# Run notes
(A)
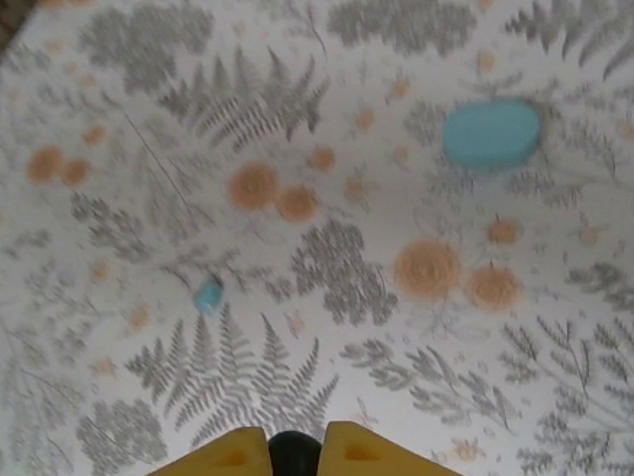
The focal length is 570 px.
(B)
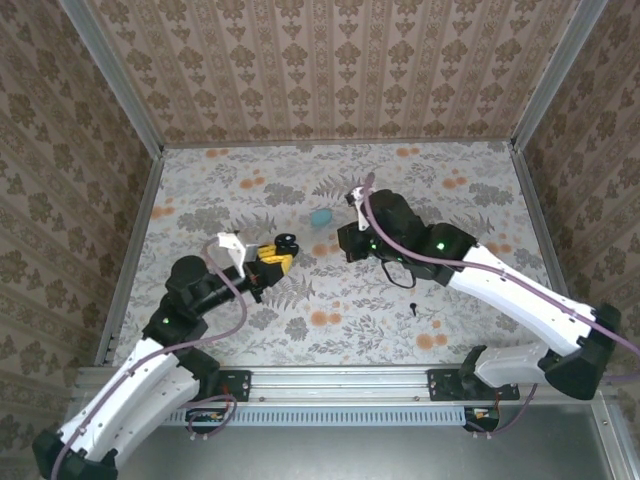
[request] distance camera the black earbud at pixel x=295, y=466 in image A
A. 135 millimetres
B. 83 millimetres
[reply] B.
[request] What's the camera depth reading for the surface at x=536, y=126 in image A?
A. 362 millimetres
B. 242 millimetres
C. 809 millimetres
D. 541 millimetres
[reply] A.
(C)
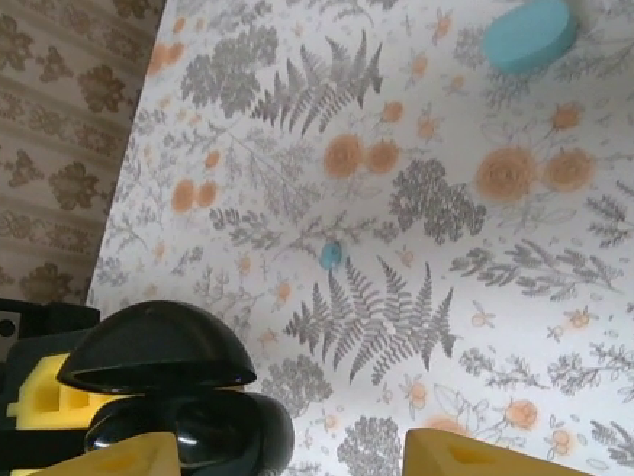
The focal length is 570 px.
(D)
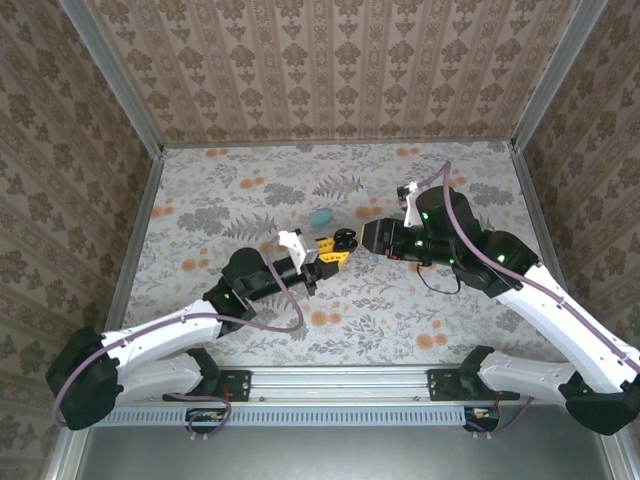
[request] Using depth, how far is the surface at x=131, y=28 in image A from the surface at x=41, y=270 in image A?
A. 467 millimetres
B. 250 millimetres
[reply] B.
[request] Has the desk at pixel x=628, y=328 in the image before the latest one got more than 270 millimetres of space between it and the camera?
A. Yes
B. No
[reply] A.
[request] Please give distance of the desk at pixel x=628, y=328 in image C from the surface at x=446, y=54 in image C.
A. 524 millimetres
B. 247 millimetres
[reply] B.
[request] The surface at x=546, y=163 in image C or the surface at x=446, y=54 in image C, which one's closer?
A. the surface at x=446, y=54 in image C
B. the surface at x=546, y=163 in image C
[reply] B.
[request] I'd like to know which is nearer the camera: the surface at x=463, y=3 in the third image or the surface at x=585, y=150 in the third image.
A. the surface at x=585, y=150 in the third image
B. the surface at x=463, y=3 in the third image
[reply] A.
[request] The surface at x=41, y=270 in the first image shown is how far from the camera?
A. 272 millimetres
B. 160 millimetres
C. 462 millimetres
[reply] C.
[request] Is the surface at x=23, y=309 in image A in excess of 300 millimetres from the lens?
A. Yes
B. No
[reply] A.
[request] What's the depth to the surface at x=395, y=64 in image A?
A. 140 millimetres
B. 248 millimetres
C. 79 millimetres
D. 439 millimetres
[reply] D.
